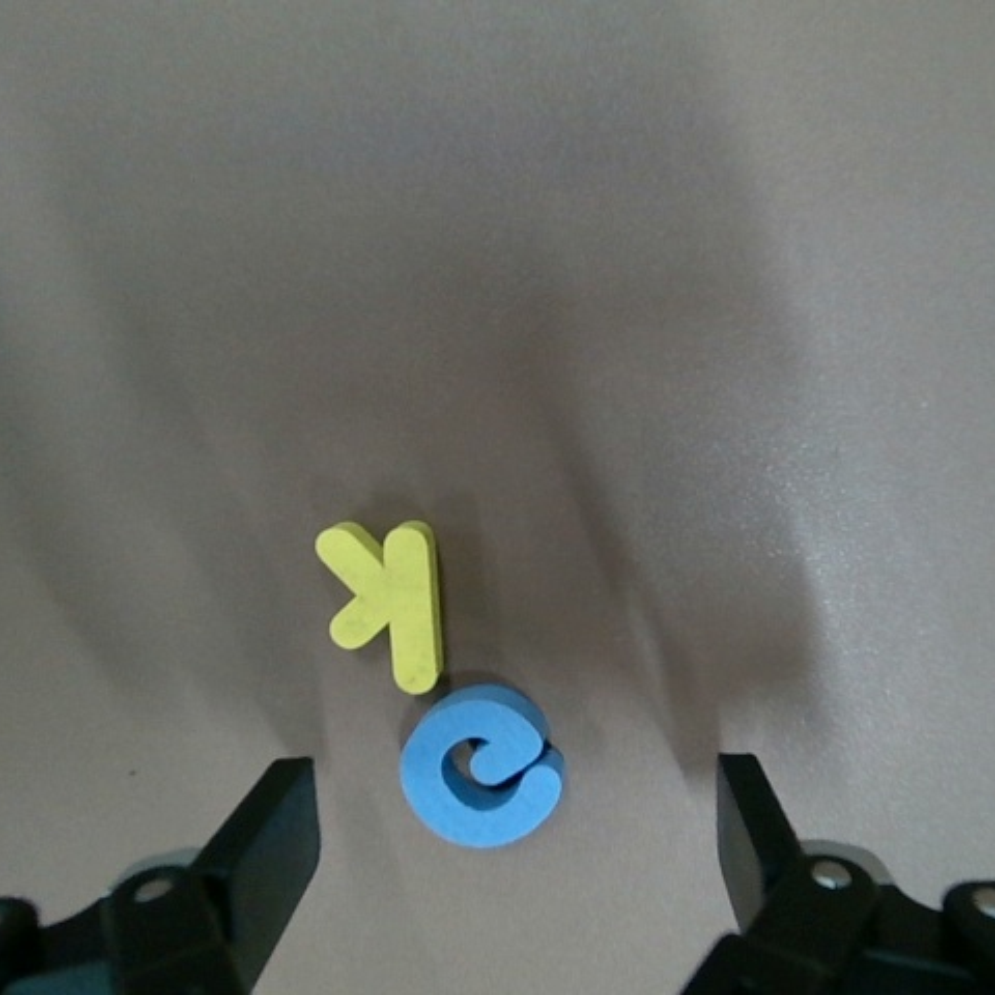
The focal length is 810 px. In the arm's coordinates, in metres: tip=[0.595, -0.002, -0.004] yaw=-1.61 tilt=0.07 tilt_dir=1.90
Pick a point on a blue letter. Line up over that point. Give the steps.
Blue letter: at (484, 768)
Spot straight below the gripper: (515, 793)
Error right in the picture: about -0.005 m
Error up in the picture: about 0.007 m
Picture right, in the arm's axes = (cos(yaw), sin(yaw)) = (cos(-1.61), sin(-1.61)) = (-0.039, -0.999)
Picture up, in the arm's axes = (-sin(yaw), cos(yaw)) = (0.999, -0.039)
Move = error right * picture right + error up * picture up = -0.005 * (-0.039, -0.999) + 0.007 * (0.999, -0.039) = (0.007, 0.005) m
New position = tip + move = (0.595, -0.002) + (0.007, 0.005) = (0.602, 0.003) m
Length of the move = sqrt(0.007^2 + 0.005^2) = 0.009 m
Already lined up (within 0.02 m)? 0.009 < 0.02, so yes
